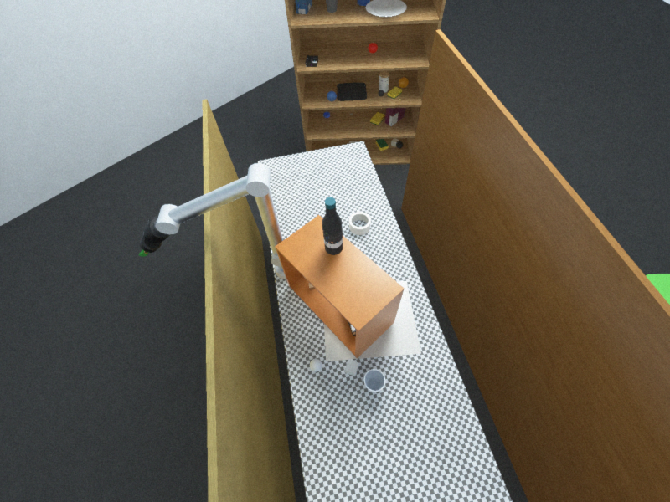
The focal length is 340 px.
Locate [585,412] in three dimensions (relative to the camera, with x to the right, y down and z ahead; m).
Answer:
(0.773, 0.499, 1.033)

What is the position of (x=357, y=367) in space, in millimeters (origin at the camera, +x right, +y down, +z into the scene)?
(76, 400, 1149)

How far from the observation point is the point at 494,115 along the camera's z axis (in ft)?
3.825

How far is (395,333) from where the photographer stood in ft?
4.090

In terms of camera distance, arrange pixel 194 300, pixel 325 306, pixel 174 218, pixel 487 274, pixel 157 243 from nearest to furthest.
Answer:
pixel 174 218, pixel 157 243, pixel 325 306, pixel 487 274, pixel 194 300

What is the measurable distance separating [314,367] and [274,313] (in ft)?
3.050

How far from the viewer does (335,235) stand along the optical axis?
3.300 feet

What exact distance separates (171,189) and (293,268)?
1840 millimetres

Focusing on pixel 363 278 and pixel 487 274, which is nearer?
pixel 363 278

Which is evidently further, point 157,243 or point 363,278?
point 157,243

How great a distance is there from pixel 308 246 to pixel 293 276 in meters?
0.249

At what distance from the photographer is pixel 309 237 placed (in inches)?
44.85

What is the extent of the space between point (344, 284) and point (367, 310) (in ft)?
0.356

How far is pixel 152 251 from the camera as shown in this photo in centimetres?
112.4

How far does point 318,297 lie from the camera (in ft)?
4.354

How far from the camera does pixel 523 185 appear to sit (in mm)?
1098

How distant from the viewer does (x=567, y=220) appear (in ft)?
3.105

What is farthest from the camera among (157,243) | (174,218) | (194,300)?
(194,300)

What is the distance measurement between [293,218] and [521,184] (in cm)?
92.9

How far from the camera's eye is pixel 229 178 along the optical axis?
158.3 centimetres

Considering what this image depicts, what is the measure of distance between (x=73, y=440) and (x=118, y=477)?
1.082 feet

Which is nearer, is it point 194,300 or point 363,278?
point 363,278

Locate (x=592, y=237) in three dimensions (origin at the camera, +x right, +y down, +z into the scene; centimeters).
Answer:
(67.3, -3.6, 87.6)
